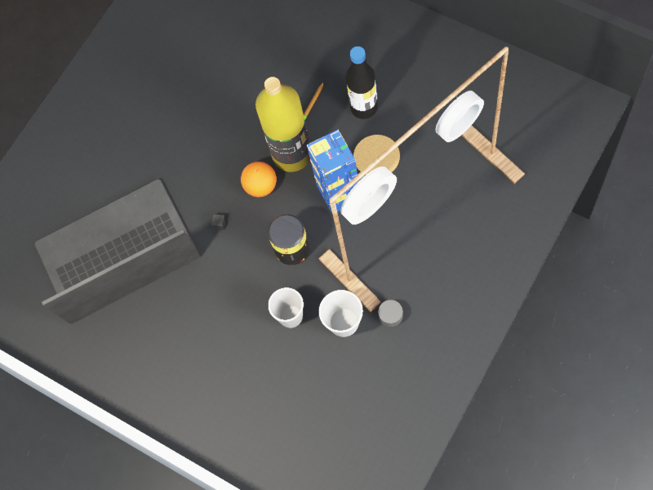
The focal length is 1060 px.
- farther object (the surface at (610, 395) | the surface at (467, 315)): the surface at (610, 395)
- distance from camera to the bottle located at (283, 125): 2.09 m
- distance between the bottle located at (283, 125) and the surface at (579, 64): 0.67 m
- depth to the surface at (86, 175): 2.34 m
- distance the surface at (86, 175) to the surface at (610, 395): 1.45 m
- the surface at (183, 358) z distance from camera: 2.18 m
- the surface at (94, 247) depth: 2.27 m
